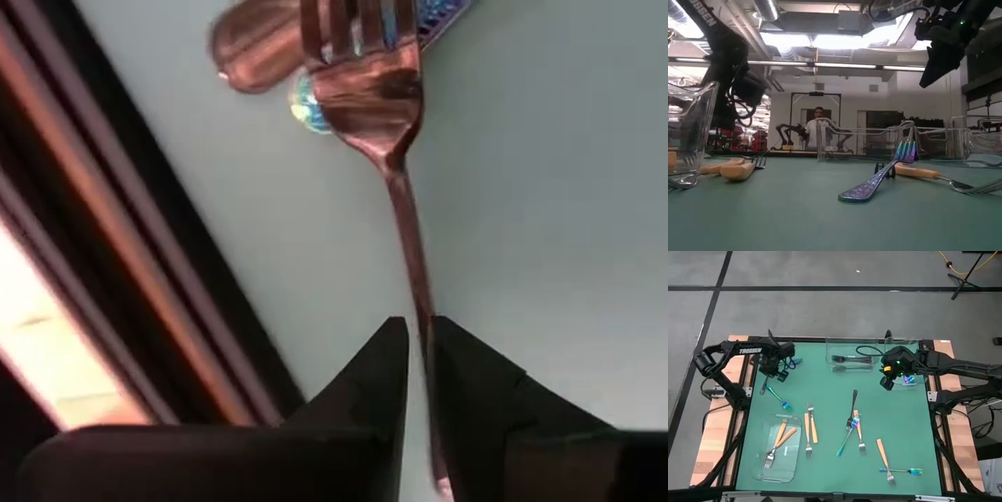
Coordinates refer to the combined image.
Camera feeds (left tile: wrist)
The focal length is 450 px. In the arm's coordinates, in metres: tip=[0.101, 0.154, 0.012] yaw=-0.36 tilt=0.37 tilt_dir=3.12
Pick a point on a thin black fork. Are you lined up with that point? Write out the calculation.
Thin black fork: pixel (389, 133)
Going straight down, the gripper lands at: (438, 282)
Gap right in the image ≈ -0.009 m
Gap up in the image ≈ 0.047 m
Image right, in the arm's axes = (cos(yaw), sin(yaw)) = (cos(-0.36), sin(-0.36)) = (0.936, -0.352)
Image up, in the arm's axes = (-sin(yaw), cos(yaw)) = (0.352, 0.936)
Move = gap right · image right + gap up · image up = -0.009 · (0.936, -0.352) + 0.047 · (0.352, 0.936) = (0.008, 0.047) m
Goal = tip + move = (0.101, 0.154) + (0.008, 0.047) = (0.109, 0.201) m
Distance to move = √(0.008² + 0.047²) = 0.048 m
Lined up (within 0.02 m)? 0.048 ≥ 0.02, so no
